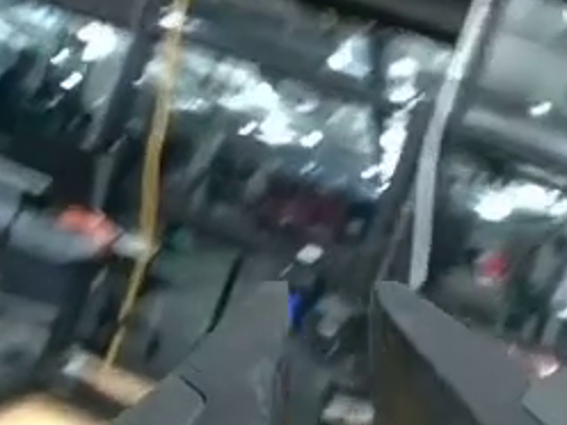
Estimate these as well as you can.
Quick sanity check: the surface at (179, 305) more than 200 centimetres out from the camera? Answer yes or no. Yes
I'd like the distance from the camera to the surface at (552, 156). Relative to the camera, the surface at (552, 156) sits at a depth of 3.271 metres.
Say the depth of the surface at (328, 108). From the lens, the surface at (328, 108) is about 3.561 metres away.
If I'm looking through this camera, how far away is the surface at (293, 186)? The surface at (293, 186) appears at a camera distance of 3.579 metres.
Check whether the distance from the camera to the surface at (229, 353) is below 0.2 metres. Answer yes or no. Yes
